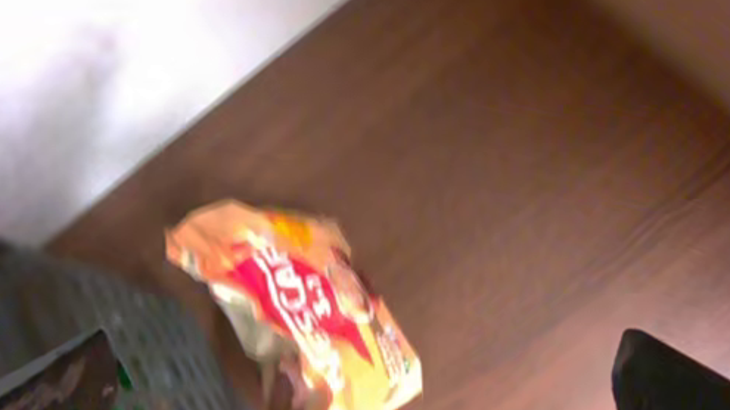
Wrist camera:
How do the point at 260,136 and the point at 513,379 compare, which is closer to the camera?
point at 513,379
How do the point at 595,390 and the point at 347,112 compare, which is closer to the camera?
point at 595,390
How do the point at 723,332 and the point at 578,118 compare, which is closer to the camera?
point at 723,332
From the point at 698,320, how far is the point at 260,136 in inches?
18.4
